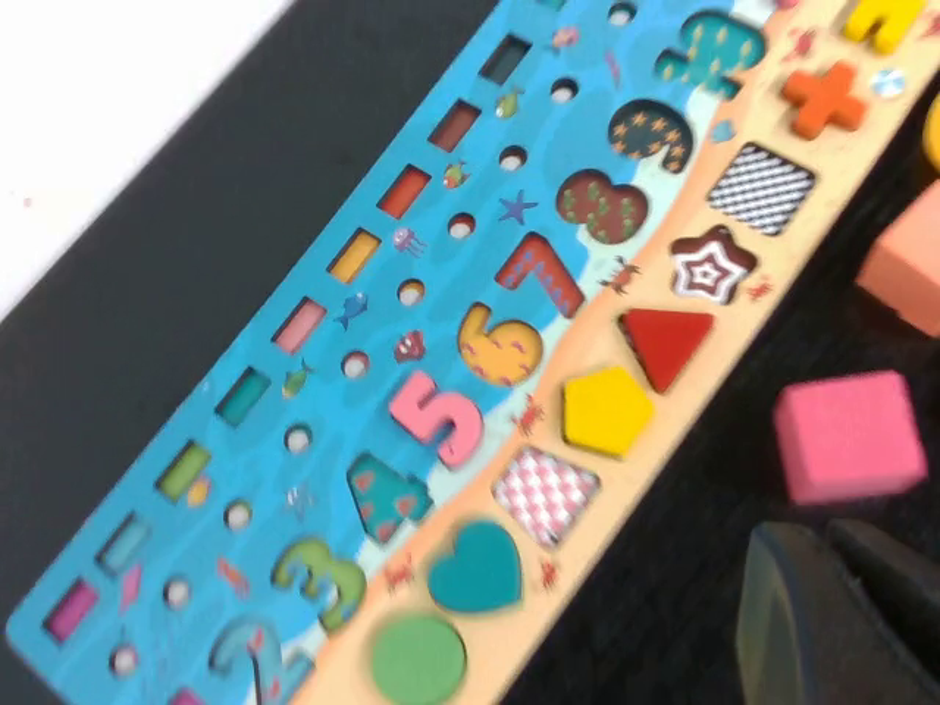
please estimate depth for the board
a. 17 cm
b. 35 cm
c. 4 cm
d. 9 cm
b
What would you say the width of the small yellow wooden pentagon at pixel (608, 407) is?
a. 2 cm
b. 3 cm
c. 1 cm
b
